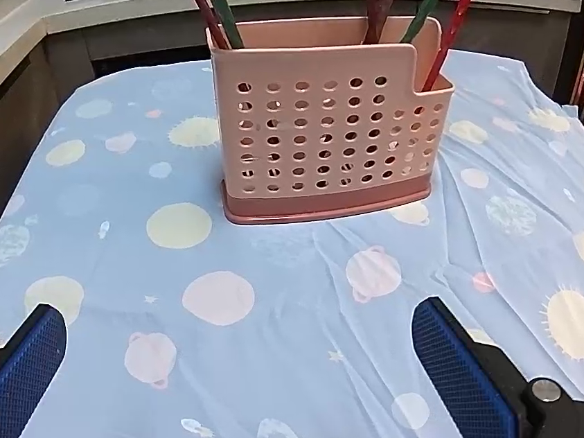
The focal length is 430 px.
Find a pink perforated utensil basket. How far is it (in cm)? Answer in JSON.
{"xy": [328, 130], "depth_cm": 29.4}
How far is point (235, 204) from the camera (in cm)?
33.8
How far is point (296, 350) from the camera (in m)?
0.249
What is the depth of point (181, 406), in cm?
22.3
